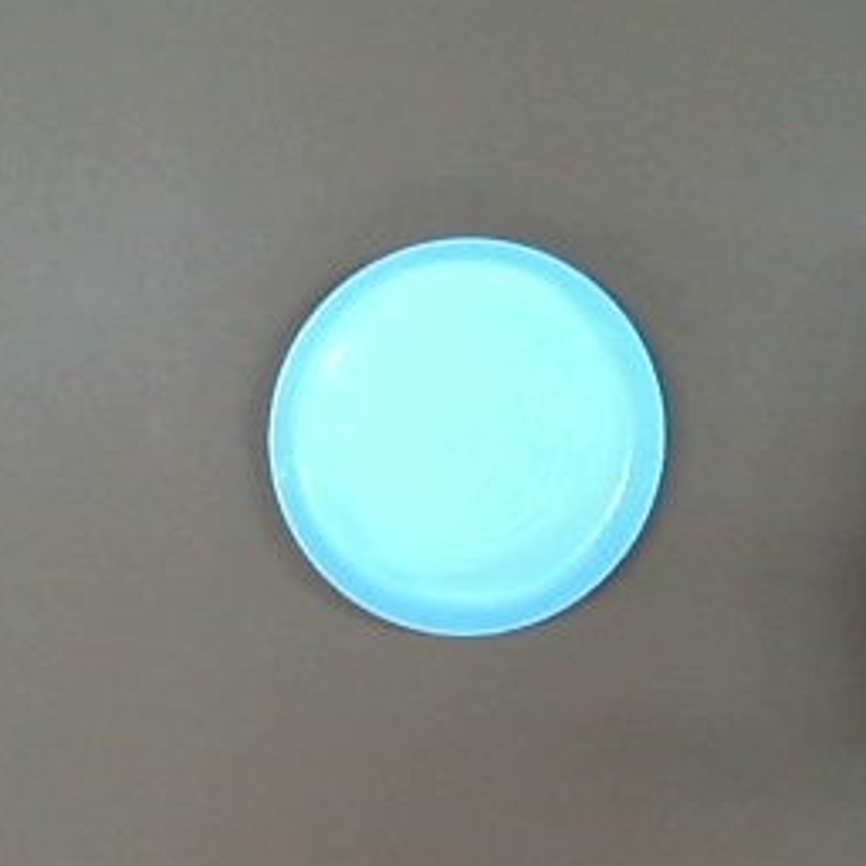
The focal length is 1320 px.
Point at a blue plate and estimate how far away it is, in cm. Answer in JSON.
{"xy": [465, 441], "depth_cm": 62.8}
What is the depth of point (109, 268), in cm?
62.7
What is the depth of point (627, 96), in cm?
60.4
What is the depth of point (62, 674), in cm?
66.4
